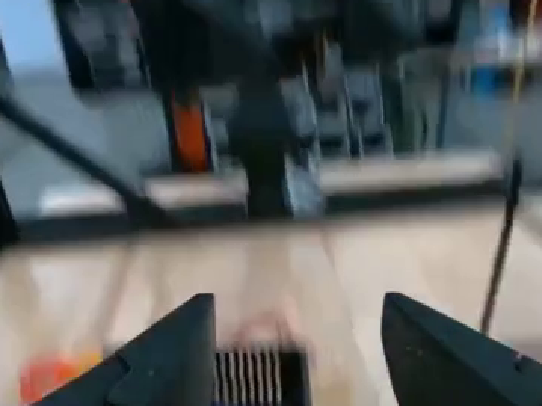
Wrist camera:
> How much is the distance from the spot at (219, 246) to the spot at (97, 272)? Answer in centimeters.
15.1
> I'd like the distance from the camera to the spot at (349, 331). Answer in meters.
0.455
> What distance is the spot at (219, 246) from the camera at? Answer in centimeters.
61.5
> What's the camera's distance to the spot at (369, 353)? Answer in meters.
0.426
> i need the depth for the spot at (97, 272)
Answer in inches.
22.6
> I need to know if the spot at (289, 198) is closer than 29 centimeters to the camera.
No
